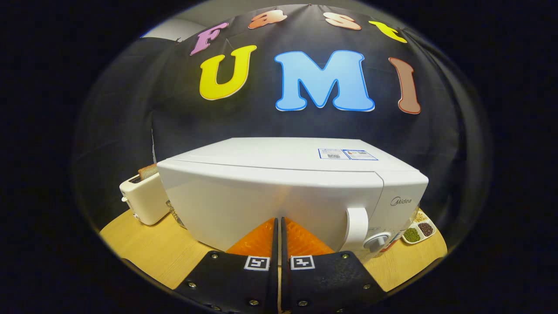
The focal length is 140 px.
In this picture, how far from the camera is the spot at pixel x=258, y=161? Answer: 16.9 centimetres from the camera.
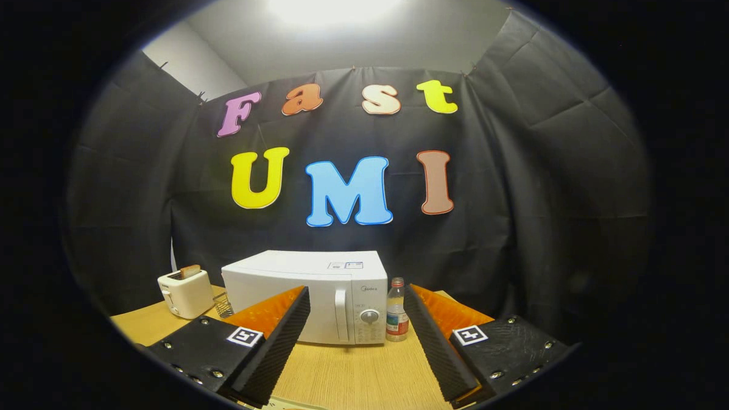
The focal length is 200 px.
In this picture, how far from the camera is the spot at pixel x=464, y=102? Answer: 78.9 centimetres from the camera.
